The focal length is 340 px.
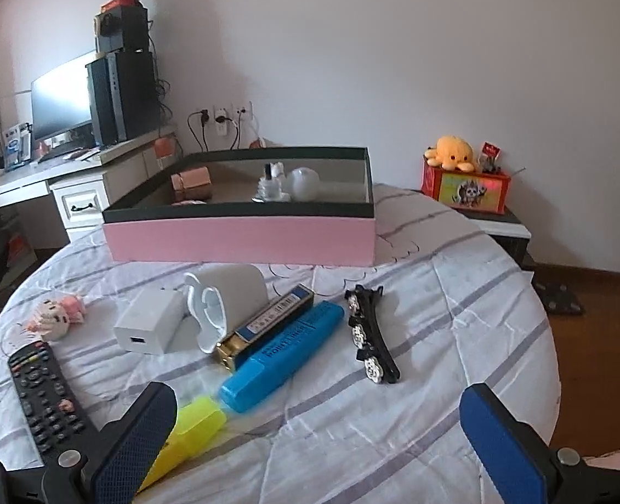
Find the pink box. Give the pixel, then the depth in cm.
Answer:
[241, 238], 29.7 cm

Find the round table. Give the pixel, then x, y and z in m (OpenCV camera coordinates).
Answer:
[378, 463], at (0.032, 0.099, 0.134)

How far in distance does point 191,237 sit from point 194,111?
4.149 feet

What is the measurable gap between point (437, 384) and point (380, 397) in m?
0.04

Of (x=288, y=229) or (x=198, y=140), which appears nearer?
(x=288, y=229)

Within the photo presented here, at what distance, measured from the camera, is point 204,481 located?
0.13 metres

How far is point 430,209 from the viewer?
1.313ft

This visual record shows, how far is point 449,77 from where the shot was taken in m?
1.15

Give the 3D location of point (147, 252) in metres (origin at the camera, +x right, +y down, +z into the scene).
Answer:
(-0.165, -0.003, 0.317)

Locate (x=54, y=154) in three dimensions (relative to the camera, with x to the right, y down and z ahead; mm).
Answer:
(-1258, -526, 1276)

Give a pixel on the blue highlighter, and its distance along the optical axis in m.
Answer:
[282, 359], 0.188 m

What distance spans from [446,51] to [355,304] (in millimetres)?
1316

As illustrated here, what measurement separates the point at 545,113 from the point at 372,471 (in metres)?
1.58

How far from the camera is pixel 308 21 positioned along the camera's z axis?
1.12 metres

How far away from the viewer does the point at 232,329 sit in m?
0.21

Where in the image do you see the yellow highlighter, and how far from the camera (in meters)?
(183, 439), 0.140 meters

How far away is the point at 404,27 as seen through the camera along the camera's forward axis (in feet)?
3.55

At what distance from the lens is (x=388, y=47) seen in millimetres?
1132

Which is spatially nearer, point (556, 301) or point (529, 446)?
point (529, 446)

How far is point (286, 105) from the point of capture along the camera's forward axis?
1296 millimetres

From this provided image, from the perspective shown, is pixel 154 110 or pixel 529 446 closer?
pixel 529 446
